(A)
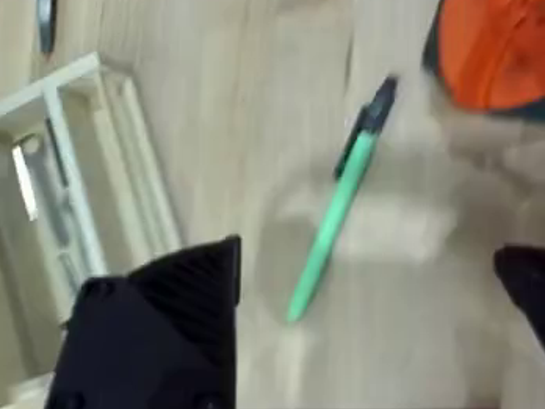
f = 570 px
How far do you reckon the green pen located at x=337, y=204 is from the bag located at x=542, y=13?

~13.7 cm

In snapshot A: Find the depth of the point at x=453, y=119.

~31.0 cm

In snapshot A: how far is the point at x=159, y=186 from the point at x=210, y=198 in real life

~3.4 cm

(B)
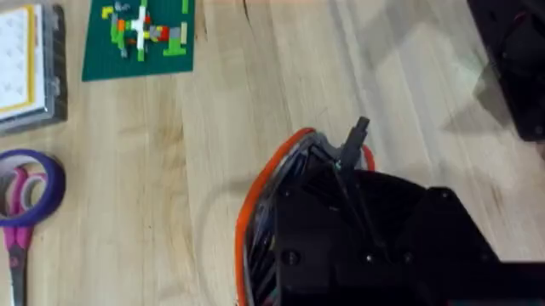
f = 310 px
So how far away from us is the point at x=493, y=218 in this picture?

~32.7 cm

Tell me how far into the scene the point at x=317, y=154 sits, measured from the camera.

~30.2 cm

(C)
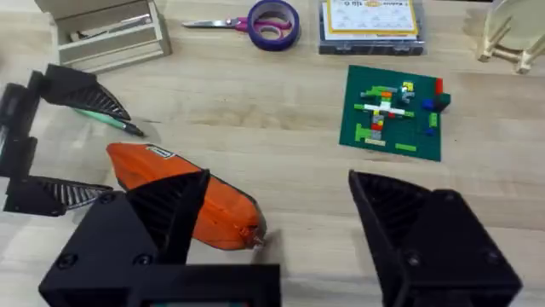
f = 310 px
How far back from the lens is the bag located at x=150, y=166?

~39.4 cm

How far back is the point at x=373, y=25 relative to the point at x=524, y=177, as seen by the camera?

~7.8 cm

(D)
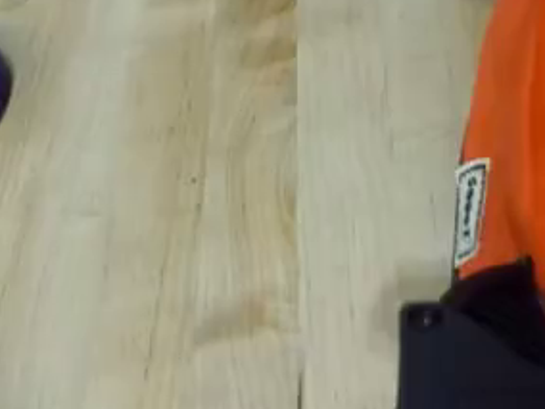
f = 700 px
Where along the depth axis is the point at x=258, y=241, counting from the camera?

~32.1 cm

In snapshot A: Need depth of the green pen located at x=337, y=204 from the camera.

~31.9 cm

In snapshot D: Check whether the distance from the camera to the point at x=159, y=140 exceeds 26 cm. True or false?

True

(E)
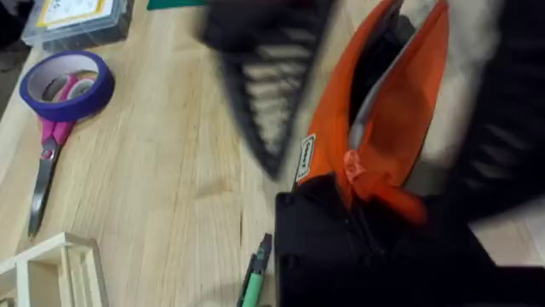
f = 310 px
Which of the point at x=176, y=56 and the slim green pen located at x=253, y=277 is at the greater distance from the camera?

The point at x=176, y=56

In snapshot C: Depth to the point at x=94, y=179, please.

~48.7 cm

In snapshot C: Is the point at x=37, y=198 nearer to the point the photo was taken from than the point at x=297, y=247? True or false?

True

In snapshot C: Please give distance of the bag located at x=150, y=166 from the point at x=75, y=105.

~11.3 cm

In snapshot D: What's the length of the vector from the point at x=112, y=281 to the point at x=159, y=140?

~7.7 cm

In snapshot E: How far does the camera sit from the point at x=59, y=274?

~27.7 cm

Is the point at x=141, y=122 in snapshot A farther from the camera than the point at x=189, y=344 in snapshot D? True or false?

True

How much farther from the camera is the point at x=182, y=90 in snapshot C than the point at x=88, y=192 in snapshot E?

22.5 cm

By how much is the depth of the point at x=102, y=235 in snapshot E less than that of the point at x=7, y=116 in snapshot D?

10.9 cm

